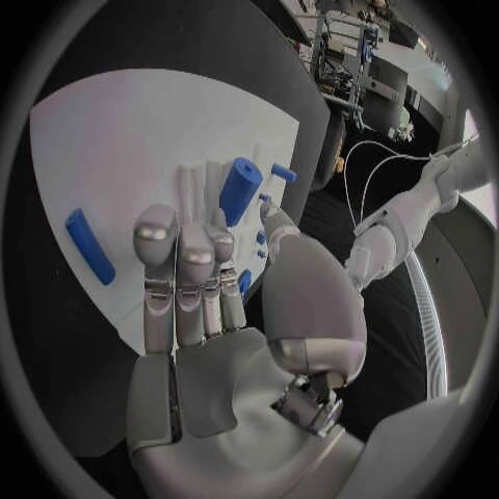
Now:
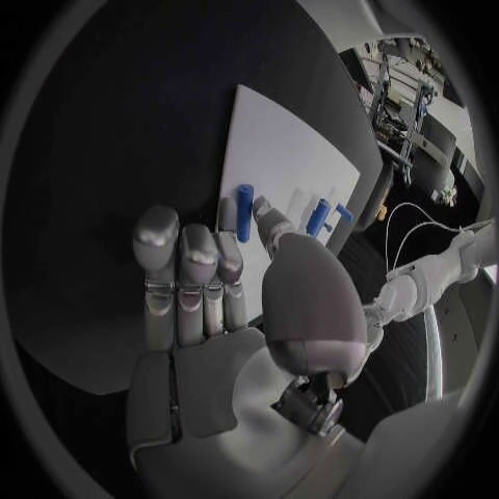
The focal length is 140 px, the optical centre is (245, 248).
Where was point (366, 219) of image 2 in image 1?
[324, 175]
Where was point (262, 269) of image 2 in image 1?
hidden
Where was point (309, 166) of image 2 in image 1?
[192, 130]
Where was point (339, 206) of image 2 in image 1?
[276, 168]
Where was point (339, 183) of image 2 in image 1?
[266, 138]
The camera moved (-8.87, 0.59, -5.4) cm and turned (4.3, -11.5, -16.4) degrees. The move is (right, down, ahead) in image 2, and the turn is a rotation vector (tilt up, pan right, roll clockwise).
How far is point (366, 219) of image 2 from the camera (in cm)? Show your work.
Match in image 1: (324, 175)
Lens distortion: too large to triangulate
Estimated depth ≈ 108.1 cm
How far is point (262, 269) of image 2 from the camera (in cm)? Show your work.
Match in image 1: hidden, so can't triangulate
Estimated depth ≈ 24.5 cm
